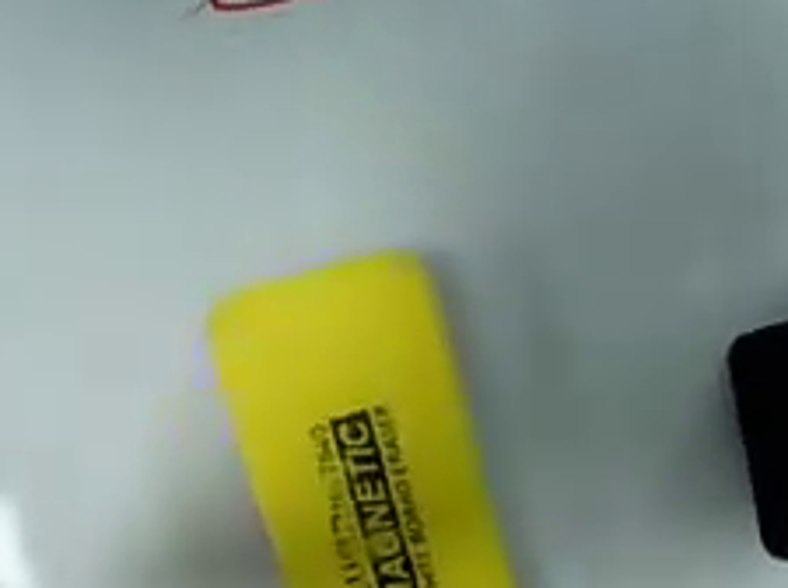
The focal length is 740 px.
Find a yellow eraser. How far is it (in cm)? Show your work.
Location: (341, 386)
Edges: (272, 535), (480, 474)
Size in pixels = √((480 − 272)² + (535 − 474)²) = 217 px
True size ≈ 4.7 cm
Depth = focal length × true size ÷ size in pixels = 740 × 4.7 ÷ 217 = 16.0 cm
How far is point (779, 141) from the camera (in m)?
0.21
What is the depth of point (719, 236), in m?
0.21
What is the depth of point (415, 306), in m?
0.16
